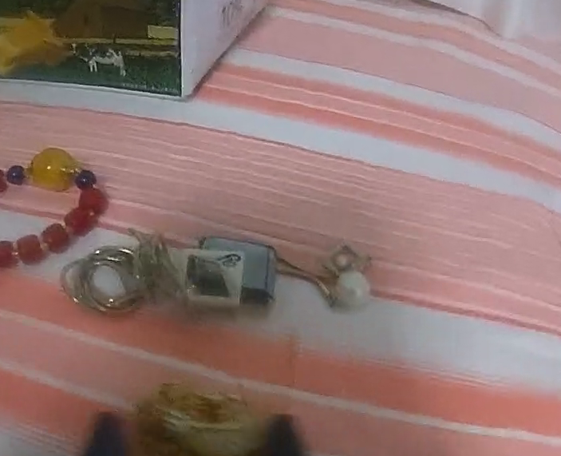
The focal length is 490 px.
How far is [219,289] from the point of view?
14.2 cm

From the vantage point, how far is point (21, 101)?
0.749 ft

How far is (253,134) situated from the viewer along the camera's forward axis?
0.226 metres

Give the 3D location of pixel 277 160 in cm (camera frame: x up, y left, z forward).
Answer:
(2.9, 0.1, 21.2)

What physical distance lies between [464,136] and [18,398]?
0.250 meters

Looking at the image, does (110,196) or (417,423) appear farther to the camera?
(110,196)

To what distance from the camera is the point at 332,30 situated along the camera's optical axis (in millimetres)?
359

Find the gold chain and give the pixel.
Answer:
(202,448)

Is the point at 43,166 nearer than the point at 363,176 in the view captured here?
Yes

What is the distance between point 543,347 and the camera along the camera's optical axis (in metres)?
0.156

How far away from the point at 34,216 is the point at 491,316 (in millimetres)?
171

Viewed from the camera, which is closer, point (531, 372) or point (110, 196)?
point (531, 372)

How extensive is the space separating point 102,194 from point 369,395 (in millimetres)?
112

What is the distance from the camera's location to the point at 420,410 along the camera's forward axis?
13.1 cm

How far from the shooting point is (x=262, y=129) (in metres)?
0.229

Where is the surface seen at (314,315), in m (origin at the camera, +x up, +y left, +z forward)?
(-0.027, -0.011, 0.151)

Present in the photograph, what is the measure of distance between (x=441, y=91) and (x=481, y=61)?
0.107m

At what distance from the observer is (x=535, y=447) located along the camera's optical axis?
0.415 feet
